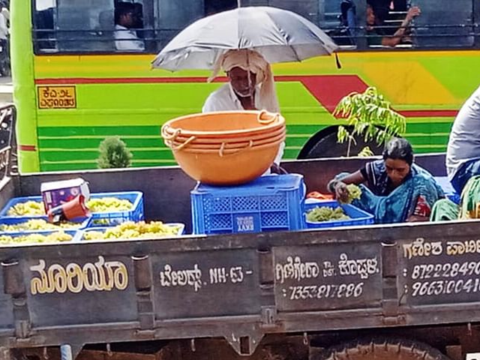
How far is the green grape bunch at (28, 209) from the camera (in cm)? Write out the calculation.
Opposite edges: (6, 212), (44, 212)
Physical size ≈ 20.6 cm
Size in pixels = 44 − 6 = 38 px
Focal length ≈ 1140 px
Depth = focal length × physical size / size in pixels = 1140 × 20.6 / 38 = 618.0 cm
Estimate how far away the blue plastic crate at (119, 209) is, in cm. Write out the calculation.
Opposite edges: (90, 210), (144, 207)
Physical size ≈ 28.0 cm
Size in pixels = √((144 − 90)² + (210 − 207)²) = 54 px
Depth = focal length × physical size / size in pixels = 1140 × 28.0 / 54 = 591.1 cm
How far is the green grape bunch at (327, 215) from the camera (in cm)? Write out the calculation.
Opposite edges: (305, 218), (349, 217)
Physical size ≈ 21.9 cm
Size in pixels = √((349 − 305)² + (218 − 217)²) = 44 px
Depth = focal length × physical size / size in pixels = 1140 × 21.9 / 44 = 567.4 cm
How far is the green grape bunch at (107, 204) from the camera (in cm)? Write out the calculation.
Opposite edges: (87, 204), (133, 204)
Physical size ≈ 24.8 cm
Size in pixels = 133 − 87 = 46 px
Depth = focal length × physical size / size in pixels = 1140 × 24.8 / 46 = 614.6 cm
